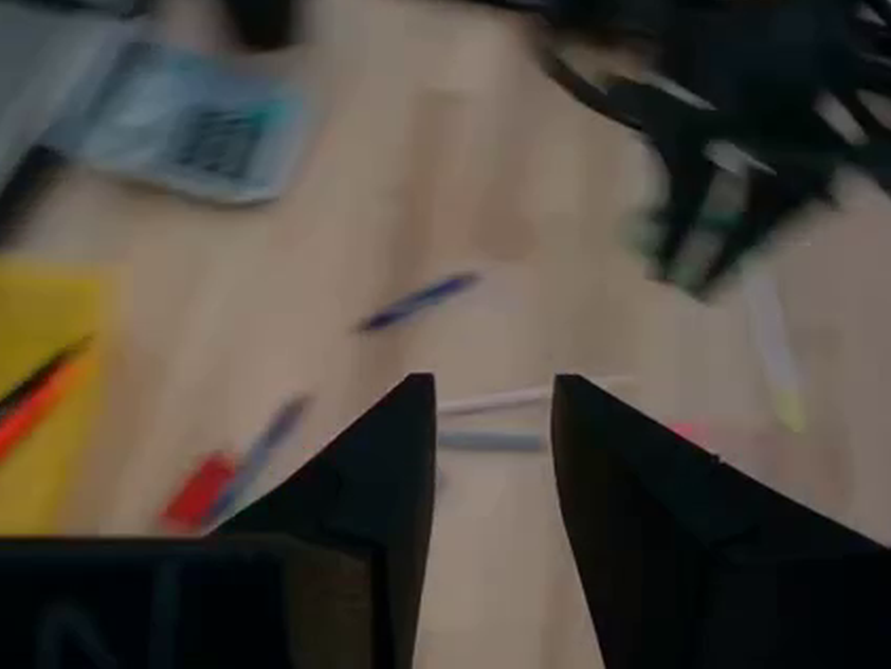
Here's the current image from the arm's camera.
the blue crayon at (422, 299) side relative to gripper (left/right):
left
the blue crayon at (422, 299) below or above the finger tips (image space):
above
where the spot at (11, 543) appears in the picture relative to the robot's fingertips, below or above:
below
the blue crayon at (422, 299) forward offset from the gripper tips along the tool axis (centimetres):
34
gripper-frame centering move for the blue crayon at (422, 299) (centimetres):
left: 2, down: 11
